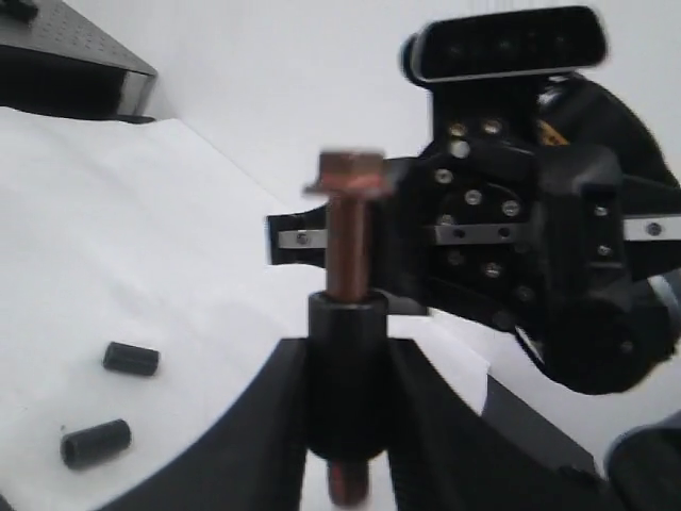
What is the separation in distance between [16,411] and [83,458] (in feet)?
0.159

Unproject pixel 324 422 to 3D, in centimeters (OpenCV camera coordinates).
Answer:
(-0.3, 3.8, 10.6)

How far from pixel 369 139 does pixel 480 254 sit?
55.9 cm

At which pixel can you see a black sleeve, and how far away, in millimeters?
(346, 373), 105 millimeters

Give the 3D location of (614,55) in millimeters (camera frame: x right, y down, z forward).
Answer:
(300, -195, 583)

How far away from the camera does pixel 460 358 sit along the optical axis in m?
0.673

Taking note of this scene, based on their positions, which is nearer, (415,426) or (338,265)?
(415,426)

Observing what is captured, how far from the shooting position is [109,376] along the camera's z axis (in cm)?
34.8

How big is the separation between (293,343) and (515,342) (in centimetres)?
63.8

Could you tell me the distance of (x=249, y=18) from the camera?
76.7 cm

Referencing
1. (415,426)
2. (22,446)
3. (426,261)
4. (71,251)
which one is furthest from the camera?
(71,251)

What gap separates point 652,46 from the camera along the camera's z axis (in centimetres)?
56.7

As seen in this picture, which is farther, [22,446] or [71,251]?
[71,251]

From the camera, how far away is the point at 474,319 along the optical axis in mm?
187

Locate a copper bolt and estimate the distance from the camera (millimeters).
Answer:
[346,228], 107 millimeters

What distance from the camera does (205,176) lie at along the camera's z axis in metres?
0.713

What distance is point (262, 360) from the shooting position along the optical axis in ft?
1.471

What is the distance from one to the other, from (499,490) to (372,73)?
2.273 ft

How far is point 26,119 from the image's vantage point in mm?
575
